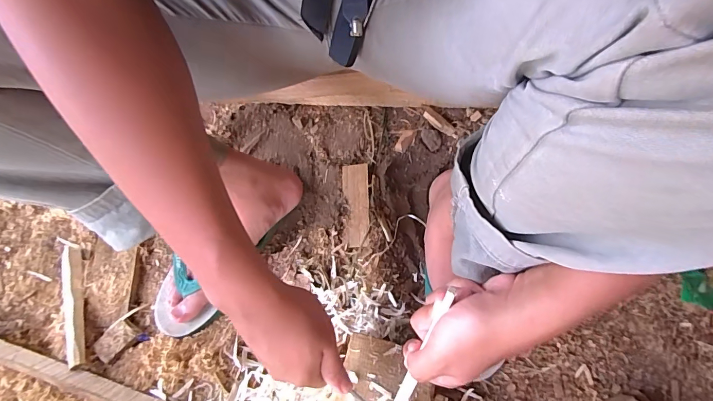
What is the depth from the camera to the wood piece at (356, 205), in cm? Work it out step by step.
Opposite edges: (354, 164), (357, 247)
Actual span parallel to the image plane: about 11.8 cm
Span in the image = sqrt((357 - 354)^2 + (247 - 164)^2) = 83 px
Focal length: about 390 px
Depth = focal length * actual span / span in the image = 390 * 11.8 / 83 = 55.4 cm
